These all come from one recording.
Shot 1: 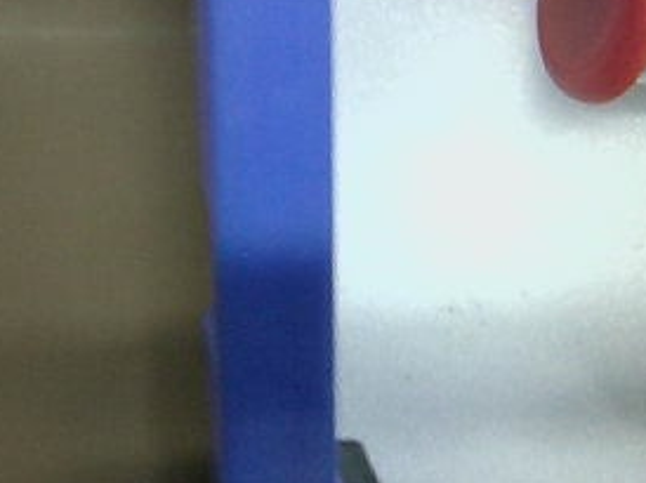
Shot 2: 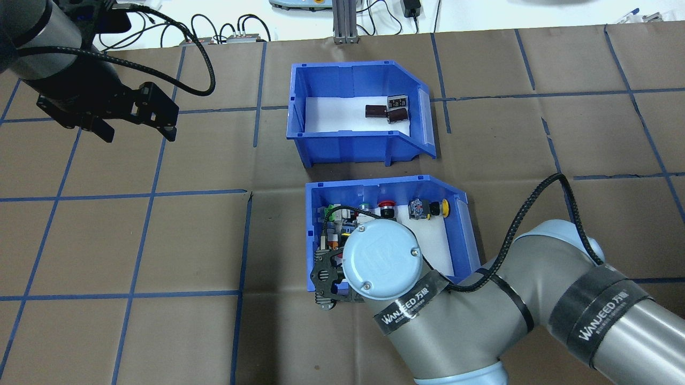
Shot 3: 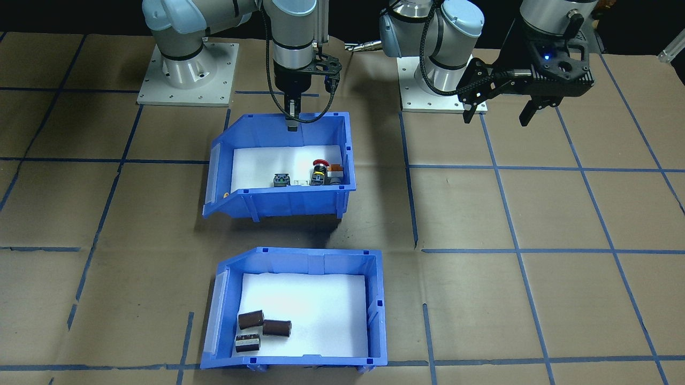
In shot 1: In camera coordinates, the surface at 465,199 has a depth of 23 centimetres.
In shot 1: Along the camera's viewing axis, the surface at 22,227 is 24 centimetres out.
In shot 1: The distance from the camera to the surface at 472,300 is 24 centimetres.
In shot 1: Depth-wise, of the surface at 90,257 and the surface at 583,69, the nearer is the surface at 583,69.
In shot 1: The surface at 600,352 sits 25 centimetres from the camera.
